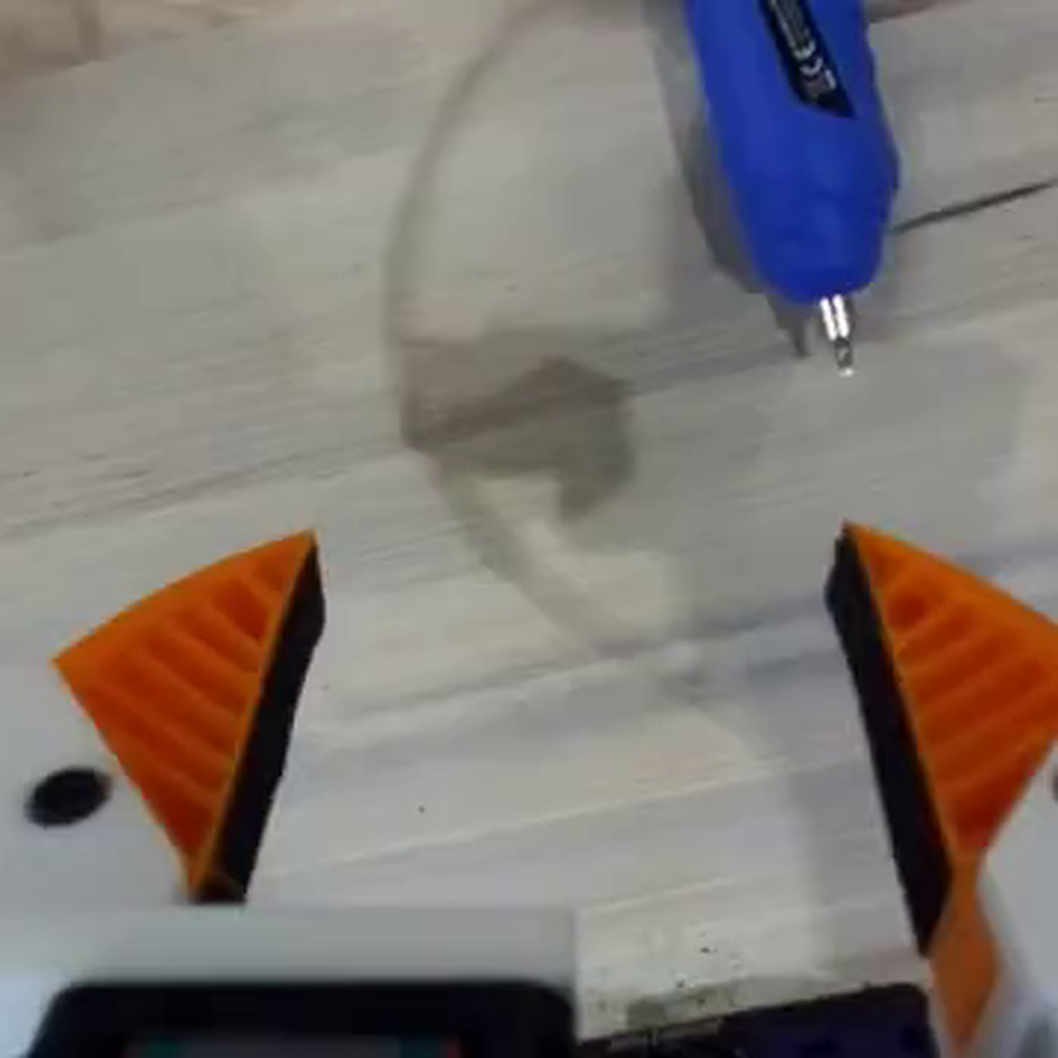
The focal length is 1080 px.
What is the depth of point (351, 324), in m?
0.344
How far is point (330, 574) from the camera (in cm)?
36.8
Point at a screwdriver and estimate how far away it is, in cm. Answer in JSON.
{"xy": [786, 57], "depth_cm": 27.8}
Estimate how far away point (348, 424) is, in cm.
35.3
